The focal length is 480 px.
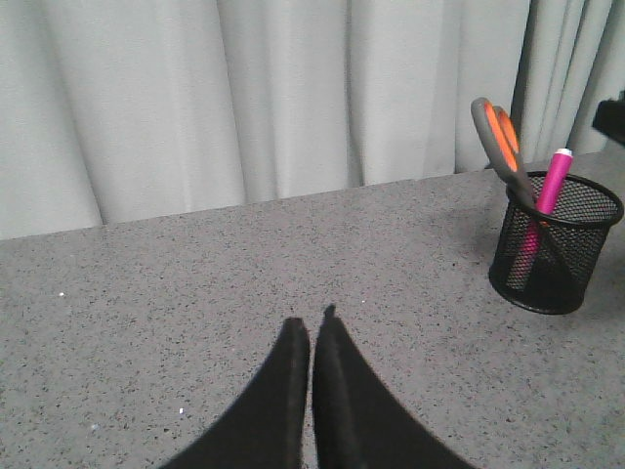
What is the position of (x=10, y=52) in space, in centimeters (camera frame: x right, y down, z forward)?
(-25.8, -13.9, 41.4)

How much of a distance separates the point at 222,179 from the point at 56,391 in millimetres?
267

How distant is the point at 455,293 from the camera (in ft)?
1.452

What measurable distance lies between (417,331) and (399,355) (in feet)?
0.102

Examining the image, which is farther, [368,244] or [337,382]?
[368,244]

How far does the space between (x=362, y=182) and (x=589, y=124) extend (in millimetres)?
362

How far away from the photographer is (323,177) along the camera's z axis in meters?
0.596

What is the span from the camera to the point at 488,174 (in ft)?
2.109

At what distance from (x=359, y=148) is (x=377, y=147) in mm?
23

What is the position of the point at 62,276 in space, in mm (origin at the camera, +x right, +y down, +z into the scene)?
(-235, 57, 455)

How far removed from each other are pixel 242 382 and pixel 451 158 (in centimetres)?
42.2

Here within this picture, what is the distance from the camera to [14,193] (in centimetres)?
47.9

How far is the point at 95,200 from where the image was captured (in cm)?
52.9

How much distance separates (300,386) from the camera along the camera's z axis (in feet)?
0.268

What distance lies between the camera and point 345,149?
0.594 meters

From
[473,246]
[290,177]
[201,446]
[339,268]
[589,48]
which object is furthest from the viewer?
[589,48]

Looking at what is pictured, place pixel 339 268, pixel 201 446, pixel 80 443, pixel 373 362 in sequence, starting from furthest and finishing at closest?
pixel 339 268 → pixel 373 362 → pixel 80 443 → pixel 201 446

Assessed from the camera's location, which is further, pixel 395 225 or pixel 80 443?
pixel 395 225

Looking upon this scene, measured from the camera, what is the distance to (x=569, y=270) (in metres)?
0.393

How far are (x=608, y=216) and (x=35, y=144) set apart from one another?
1.679 feet

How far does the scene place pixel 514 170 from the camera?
38.7 centimetres

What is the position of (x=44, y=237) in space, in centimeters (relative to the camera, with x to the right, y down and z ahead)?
(-27.9, 2.4, 50.5)
